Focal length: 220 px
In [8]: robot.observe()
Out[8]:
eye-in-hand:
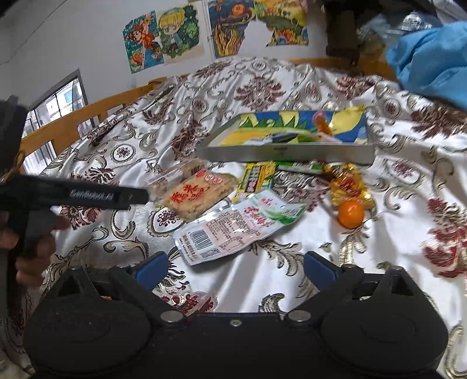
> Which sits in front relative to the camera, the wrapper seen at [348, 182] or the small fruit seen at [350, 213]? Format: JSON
{"estimate": "small fruit"}
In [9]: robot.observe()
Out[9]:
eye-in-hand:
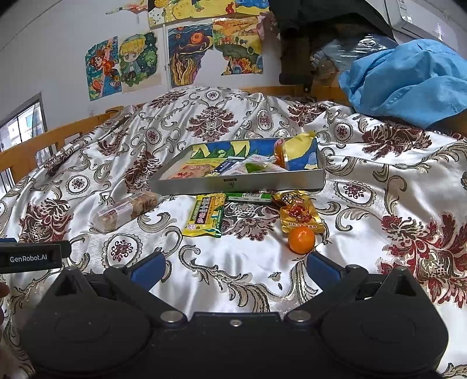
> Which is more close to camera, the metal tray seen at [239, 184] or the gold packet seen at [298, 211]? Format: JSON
{"estimate": "gold packet"}
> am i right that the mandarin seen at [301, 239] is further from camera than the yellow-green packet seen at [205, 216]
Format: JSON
{"estimate": false}
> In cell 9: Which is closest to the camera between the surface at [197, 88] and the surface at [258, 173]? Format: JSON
{"estimate": "surface at [258, 173]"}
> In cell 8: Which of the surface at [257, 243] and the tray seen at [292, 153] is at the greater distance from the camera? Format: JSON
{"estimate": "tray seen at [292, 153]"}
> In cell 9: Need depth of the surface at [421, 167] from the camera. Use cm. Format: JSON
{"estimate_cm": 23.7}
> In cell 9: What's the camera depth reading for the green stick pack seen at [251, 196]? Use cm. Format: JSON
{"estimate_cm": 37.5}
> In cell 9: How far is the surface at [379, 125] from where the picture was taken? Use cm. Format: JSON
{"estimate_cm": 40.6}
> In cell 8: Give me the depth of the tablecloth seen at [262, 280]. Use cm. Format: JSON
{"estimate_cm": 20.1}
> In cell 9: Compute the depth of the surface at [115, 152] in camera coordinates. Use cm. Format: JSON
{"estimate_cm": 62.2}
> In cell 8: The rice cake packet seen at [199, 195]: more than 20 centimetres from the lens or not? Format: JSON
{"estimate": true}
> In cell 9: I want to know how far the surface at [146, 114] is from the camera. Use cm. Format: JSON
{"estimate_cm": 74.5}
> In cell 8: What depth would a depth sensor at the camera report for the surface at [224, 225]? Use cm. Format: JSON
{"estimate_cm": 27.9}
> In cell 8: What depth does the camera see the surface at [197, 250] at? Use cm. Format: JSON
{"estimate_cm": 25.2}
